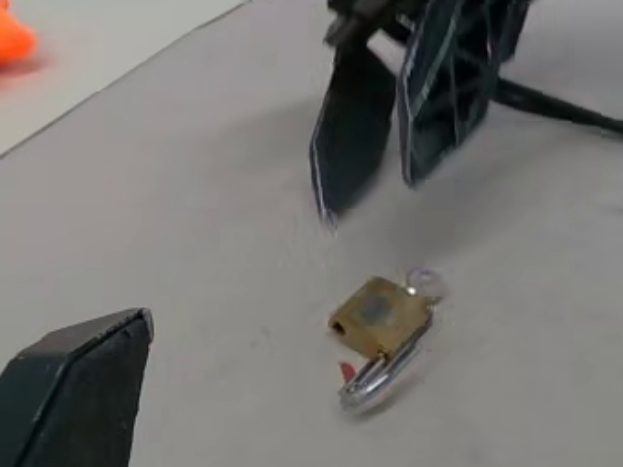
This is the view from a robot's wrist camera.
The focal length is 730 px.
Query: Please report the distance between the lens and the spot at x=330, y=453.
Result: 18.5 cm
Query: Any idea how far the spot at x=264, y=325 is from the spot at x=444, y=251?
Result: 6.7 cm
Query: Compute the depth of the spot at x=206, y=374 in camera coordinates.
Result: 21.2 cm
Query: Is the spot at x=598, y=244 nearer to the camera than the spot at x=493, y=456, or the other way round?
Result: the spot at x=493, y=456
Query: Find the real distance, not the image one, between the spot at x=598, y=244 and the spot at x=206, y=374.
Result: 13.7 cm
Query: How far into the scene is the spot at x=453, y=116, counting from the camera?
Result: 22.9 cm
